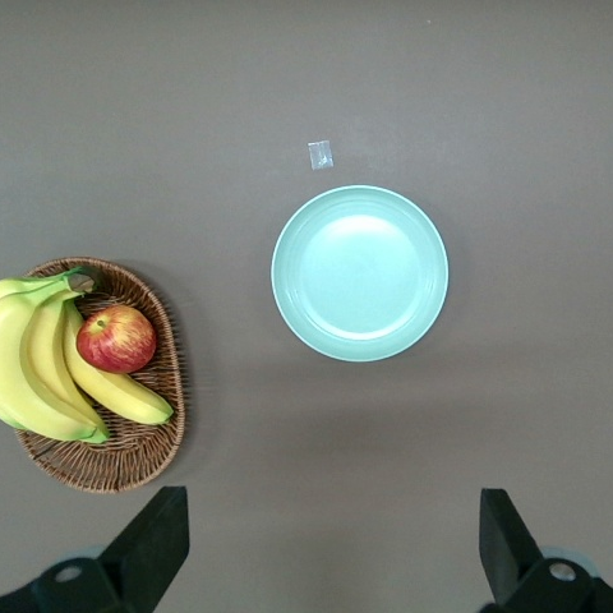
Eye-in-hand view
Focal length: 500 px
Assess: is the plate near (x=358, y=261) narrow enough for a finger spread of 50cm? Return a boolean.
True

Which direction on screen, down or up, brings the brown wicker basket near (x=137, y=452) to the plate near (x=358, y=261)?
Up.

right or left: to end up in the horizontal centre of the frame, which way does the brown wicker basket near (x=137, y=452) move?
Right.

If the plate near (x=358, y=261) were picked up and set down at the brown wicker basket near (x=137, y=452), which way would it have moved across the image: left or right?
Left.

